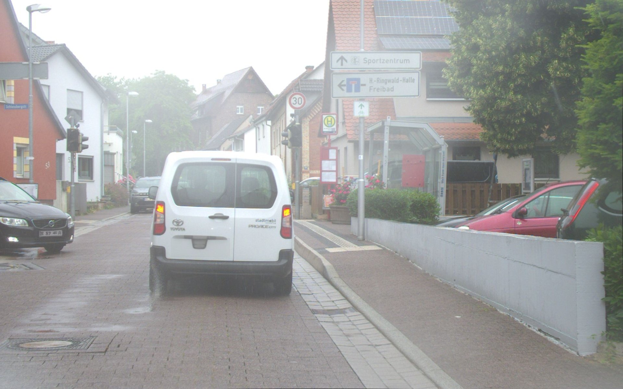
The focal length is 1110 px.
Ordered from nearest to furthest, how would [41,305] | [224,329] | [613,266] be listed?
[613,266]
[224,329]
[41,305]

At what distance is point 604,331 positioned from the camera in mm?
8781

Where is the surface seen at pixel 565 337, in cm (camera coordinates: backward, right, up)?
(-928, 214, -122)

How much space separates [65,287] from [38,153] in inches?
1010

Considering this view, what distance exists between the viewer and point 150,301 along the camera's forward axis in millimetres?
12759

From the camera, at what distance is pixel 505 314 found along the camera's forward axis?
11130 mm

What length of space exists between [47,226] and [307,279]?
21.1 ft

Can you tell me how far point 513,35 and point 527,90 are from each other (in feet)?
4.21

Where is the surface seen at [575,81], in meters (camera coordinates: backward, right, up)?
(-24.18, 5.79, 2.35)

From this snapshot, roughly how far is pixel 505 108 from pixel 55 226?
33.7 ft

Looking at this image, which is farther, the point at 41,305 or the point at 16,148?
the point at 16,148

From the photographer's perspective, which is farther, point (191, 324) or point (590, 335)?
point (191, 324)

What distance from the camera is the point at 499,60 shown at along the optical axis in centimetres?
2470

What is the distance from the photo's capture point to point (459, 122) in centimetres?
3699

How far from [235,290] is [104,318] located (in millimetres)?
2479

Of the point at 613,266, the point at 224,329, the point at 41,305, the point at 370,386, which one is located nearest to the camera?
the point at 370,386

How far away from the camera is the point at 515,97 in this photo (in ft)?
79.7

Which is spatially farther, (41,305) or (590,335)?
(41,305)

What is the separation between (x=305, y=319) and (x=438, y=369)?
3.19 m

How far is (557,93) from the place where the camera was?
24.9 m

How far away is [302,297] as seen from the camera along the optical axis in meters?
13.6

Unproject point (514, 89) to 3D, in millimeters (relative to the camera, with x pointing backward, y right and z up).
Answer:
(-24665, 4541, 2218)

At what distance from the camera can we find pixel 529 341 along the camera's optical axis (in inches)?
377
